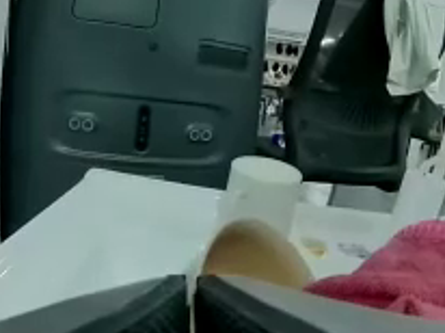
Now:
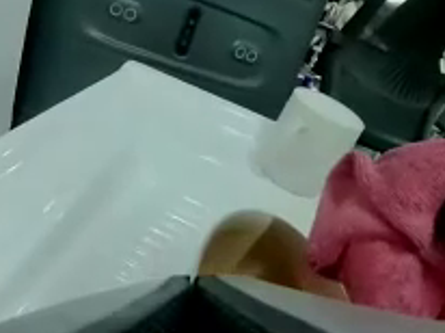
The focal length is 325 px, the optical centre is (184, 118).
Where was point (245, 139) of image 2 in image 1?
[206, 212]
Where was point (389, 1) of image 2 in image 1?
[324, 45]
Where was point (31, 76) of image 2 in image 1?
[11, 198]
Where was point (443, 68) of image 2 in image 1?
[392, 90]
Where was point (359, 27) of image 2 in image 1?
[305, 76]
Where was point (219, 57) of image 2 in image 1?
[176, 143]
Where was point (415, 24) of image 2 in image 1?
[357, 58]
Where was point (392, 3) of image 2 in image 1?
[327, 46]
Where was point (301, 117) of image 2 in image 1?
[240, 186]
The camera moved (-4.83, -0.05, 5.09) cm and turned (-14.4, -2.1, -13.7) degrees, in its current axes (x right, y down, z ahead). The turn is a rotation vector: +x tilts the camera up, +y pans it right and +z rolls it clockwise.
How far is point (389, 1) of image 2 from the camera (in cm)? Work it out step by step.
Same point in image 1: (324, 45)
Lens distortion: too large to triangulate
Estimated depth: about 74.7 cm
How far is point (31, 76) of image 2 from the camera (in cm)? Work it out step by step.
Same point in image 1: (11, 198)
Lens distortion: too large to triangulate
Estimated depth: about 57.4 cm
